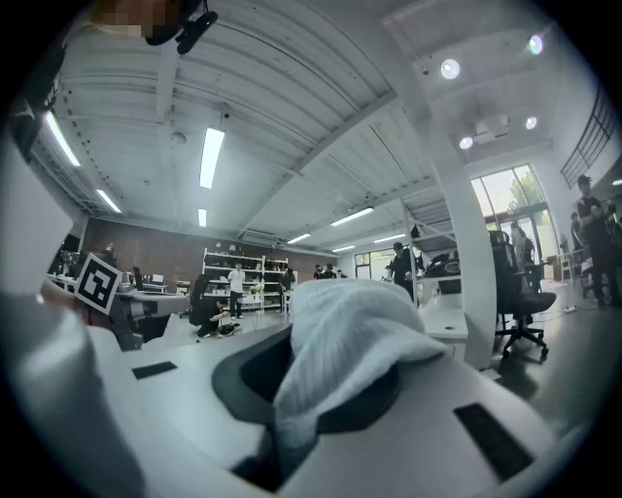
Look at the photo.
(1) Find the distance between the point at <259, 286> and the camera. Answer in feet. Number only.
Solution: 8.9
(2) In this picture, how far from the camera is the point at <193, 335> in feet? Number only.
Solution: 6.9
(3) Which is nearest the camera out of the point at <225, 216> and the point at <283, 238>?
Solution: point at <225, 216>
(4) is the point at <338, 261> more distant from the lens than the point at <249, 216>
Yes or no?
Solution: Yes.
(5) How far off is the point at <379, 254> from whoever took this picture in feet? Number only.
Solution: 16.9
